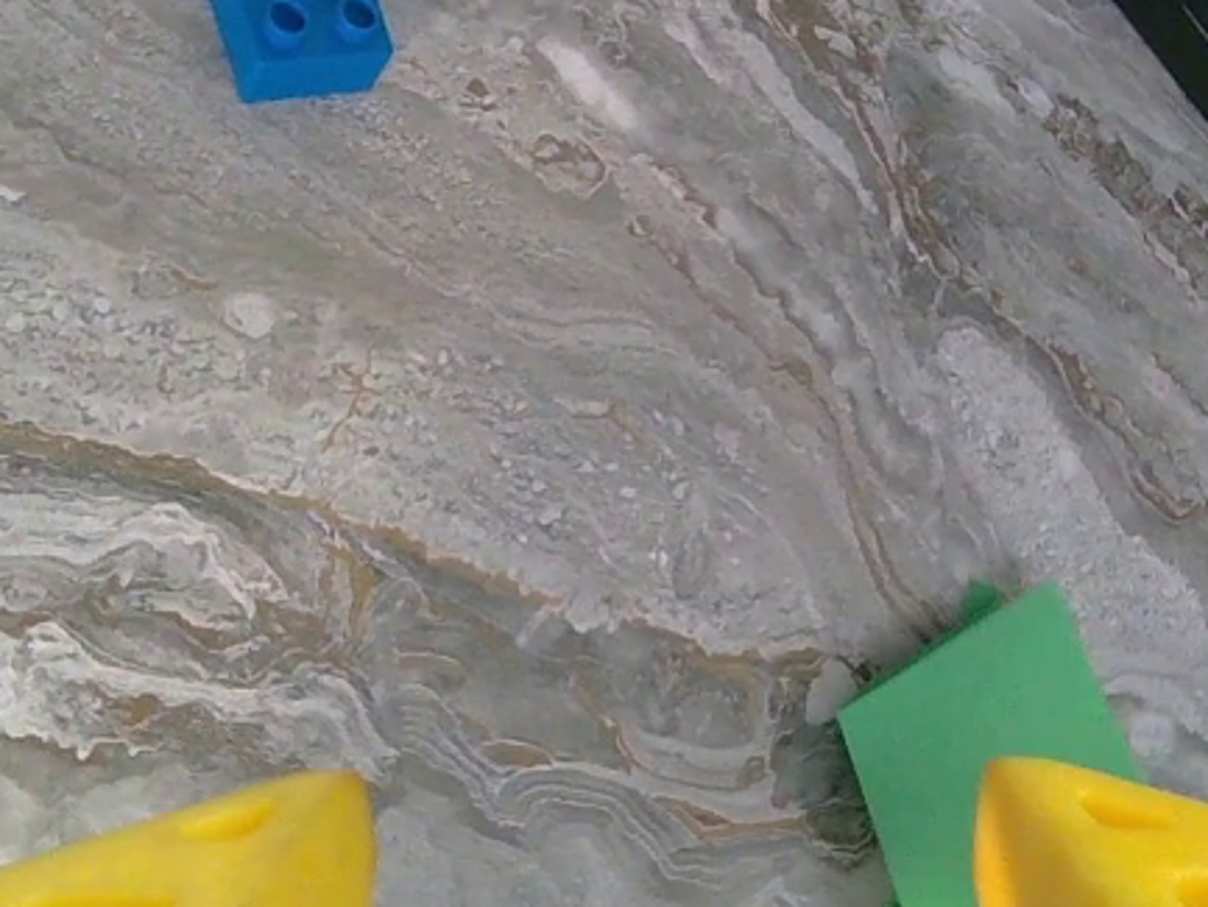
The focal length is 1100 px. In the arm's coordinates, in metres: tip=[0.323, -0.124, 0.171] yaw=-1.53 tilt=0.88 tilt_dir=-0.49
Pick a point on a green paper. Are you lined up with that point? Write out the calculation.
Green paper: pixel (1002, 690)
Spot straight below the gripper: (269, 766)
Offset right in the image ≈ 0.196 m
Offset up in the image ≈ 0.017 m
Image right, in the arm's axes = (cos(yaw), sin(yaw)) = (cos(-1.53), sin(-1.53)) = (0.041, -0.999)
Image up, in the arm's axes = (-sin(yaw), cos(yaw)) = (0.999, 0.041)
Move = offset right * image right + offset up * image up = 0.196 * (0.041, -0.999) + 0.017 * (0.999, 0.041) = (0.025, -0.195) m
Goal = tip + move = (0.323, -0.124) + (0.025, -0.195) = (0.348, -0.319) m
Distance to move = sqrt(0.025^2 + (-0.195)^2) = 0.197 m
Lined up (within 0.02 m)? 0.197 >= 0.02, so no
